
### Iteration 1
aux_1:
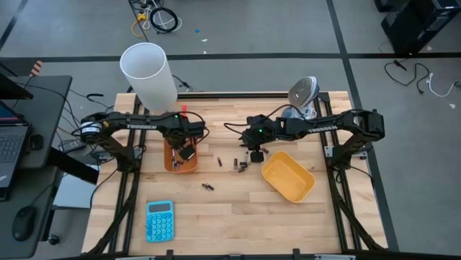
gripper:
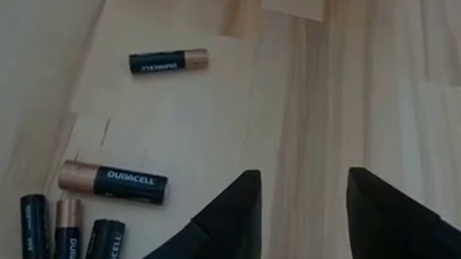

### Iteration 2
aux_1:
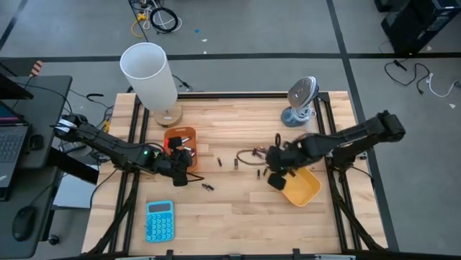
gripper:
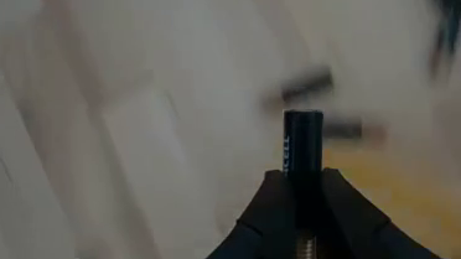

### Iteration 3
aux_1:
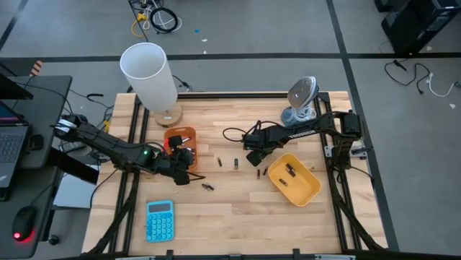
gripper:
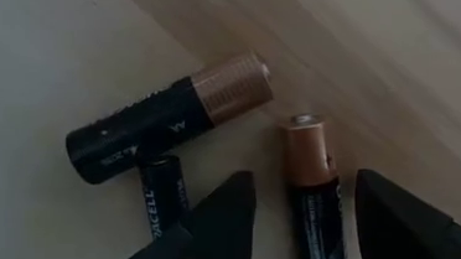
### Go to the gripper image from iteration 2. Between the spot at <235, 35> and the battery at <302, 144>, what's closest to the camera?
battery at <302, 144>

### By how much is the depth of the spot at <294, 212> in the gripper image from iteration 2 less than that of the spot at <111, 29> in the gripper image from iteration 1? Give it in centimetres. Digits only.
15.6

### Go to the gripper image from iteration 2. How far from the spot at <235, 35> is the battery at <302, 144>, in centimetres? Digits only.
15.5

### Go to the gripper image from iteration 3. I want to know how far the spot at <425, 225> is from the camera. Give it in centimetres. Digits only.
7.0

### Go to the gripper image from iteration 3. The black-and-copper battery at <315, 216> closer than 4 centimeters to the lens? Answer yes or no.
No

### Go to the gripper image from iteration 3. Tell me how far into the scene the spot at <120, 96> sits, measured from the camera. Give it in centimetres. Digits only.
10.2

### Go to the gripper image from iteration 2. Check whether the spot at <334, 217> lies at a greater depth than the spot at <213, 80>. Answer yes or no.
No

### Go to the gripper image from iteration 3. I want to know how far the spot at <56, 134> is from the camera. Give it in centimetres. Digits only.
10.3

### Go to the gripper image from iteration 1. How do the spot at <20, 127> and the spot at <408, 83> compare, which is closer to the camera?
spot at <20, 127>

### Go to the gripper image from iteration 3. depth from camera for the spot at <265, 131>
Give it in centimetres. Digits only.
10.5

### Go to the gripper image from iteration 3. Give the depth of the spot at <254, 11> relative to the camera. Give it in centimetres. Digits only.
10.0

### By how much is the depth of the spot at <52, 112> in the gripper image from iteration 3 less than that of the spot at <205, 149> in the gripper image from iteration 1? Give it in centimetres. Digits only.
11.3

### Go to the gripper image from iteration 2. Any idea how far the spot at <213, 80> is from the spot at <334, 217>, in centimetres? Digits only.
17.9

